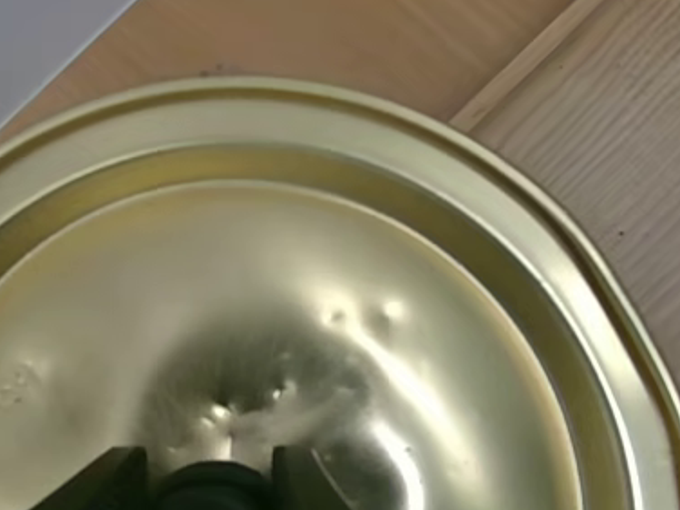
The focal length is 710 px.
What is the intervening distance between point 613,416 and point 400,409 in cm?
4.0

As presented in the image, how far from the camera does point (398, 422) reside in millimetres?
142

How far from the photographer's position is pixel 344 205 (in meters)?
0.143

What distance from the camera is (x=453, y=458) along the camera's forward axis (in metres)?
0.141

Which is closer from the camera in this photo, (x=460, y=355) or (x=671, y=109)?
(x=460, y=355)

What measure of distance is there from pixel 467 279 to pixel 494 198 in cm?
1.7

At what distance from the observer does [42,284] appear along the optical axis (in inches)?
5.57

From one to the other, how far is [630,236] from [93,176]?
21.4 centimetres

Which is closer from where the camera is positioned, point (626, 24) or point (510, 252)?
point (510, 252)

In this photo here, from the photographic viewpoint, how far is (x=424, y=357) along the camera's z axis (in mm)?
142

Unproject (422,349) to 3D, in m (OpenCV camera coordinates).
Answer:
(0.016, 0.019, 0.143)

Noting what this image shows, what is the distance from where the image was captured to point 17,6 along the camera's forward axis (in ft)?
1.041

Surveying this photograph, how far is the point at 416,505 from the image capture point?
0.140 metres

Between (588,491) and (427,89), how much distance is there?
20.3 centimetres

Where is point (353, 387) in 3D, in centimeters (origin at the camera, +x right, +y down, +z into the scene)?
(0.3, 2.7, 14.3)

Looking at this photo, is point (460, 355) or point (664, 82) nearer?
point (460, 355)

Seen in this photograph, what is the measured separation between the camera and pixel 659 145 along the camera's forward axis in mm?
287

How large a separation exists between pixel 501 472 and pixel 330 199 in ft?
0.212

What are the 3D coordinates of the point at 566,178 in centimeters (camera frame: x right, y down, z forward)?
(8.9, -3.0, 28.5)

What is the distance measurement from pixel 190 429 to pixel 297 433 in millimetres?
22

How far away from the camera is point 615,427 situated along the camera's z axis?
13.6cm
